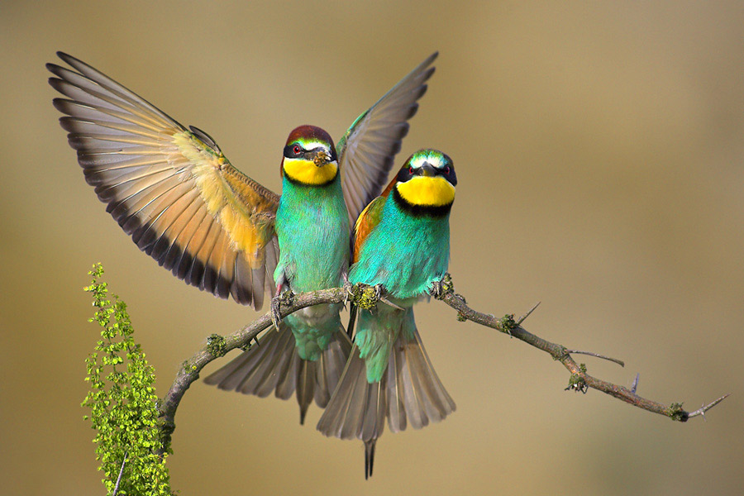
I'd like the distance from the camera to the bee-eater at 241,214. approx. 71.2 centimeters
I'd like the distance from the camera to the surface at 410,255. approx. 67.0 centimeters
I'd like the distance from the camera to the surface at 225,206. approx. 70.6 centimeters
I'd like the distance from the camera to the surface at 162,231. approx. 69.4 centimeters
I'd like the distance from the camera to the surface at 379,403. approx. 71.4 centimeters
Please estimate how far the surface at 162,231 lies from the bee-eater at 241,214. approx. 5.5 centimeters
